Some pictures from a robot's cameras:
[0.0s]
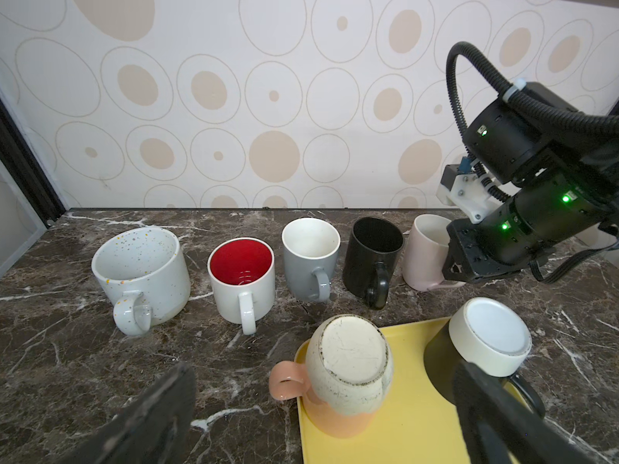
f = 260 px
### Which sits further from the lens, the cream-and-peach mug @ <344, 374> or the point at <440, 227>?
The point at <440, 227>.

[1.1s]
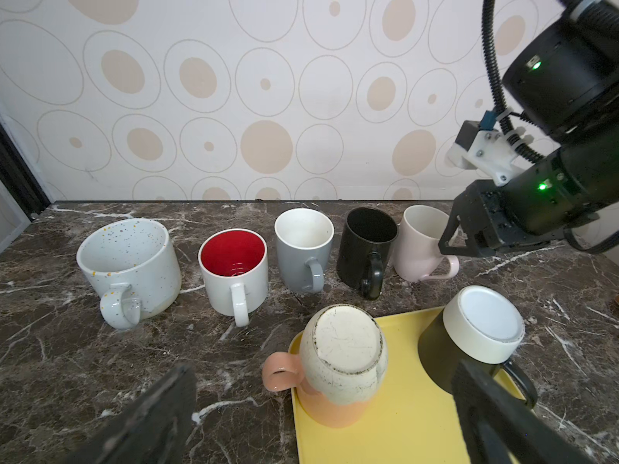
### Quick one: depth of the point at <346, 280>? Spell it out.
Forty-two centimetres.

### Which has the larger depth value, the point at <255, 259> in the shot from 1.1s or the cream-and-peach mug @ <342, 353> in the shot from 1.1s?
The point at <255, 259> in the shot from 1.1s.

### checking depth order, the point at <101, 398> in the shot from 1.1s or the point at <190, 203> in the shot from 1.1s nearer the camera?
The point at <101, 398> in the shot from 1.1s.

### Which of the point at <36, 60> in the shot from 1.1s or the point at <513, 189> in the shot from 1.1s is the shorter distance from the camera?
The point at <513, 189> in the shot from 1.1s.

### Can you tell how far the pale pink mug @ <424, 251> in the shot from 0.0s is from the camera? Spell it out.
Thirty-eight centimetres.

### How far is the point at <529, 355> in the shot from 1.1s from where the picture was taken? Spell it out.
Thirty-five centimetres.

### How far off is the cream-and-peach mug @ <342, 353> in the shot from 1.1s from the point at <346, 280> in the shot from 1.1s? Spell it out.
Eighteen centimetres.

